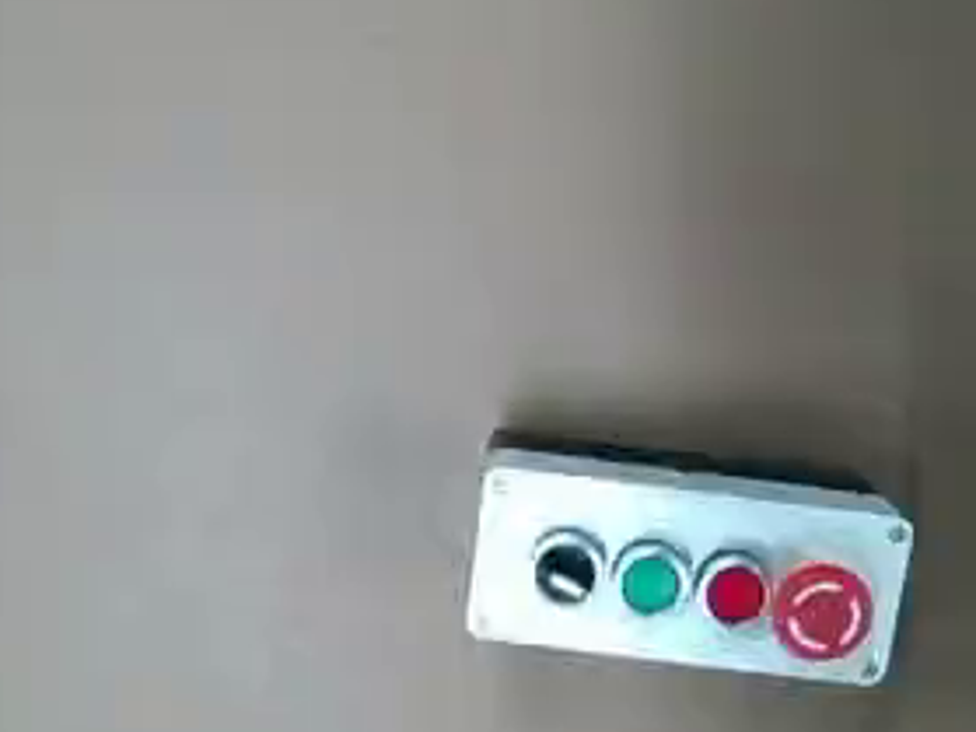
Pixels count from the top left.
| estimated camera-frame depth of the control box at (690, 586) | 20.9 in |
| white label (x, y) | not in frame |
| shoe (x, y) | can't see any shoe |
